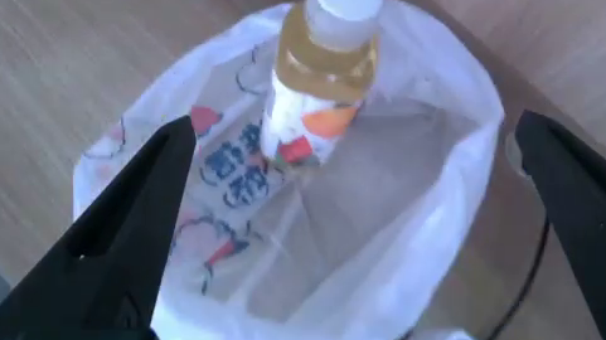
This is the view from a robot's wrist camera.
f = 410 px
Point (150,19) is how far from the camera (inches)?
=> 14.9 in.
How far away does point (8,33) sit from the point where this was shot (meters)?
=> 0.345 m.
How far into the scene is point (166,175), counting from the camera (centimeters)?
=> 10.0 cm.
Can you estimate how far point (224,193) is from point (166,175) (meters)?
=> 0.236 m.
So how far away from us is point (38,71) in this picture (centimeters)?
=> 33.8 cm.
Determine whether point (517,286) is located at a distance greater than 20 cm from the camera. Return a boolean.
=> True
